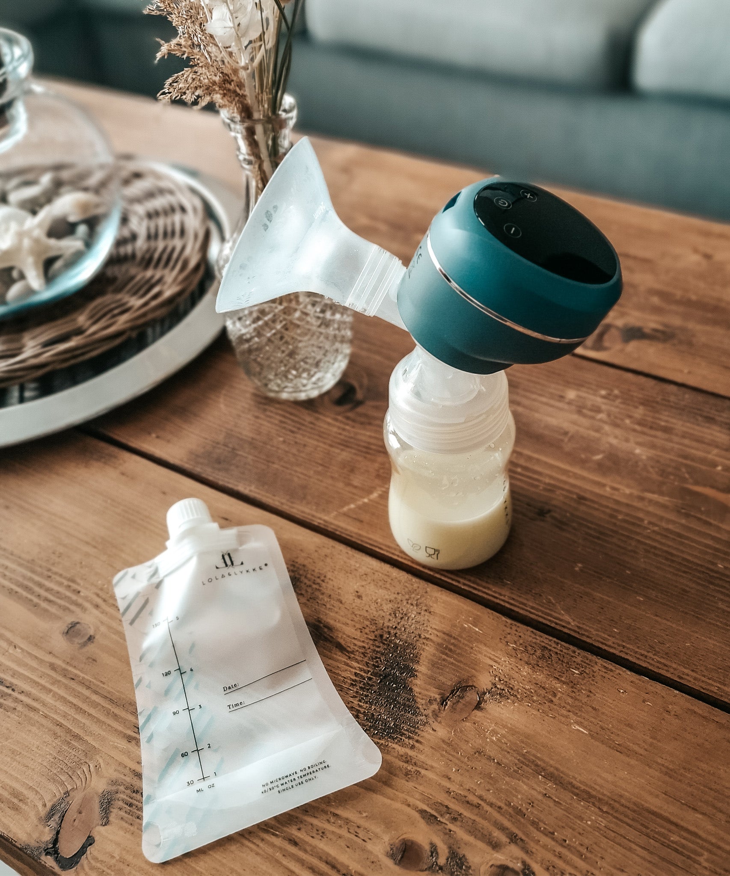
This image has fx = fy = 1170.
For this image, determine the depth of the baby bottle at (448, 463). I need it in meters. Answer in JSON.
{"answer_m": 0.580}

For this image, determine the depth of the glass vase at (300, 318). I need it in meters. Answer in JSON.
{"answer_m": 0.701}

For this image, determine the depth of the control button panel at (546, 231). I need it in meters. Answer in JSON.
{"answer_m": 0.481}

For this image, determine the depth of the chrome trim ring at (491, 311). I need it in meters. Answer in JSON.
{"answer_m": 0.482}

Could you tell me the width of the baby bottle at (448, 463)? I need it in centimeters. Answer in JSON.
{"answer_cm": 6.0}

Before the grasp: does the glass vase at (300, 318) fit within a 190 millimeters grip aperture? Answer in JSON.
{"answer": true}

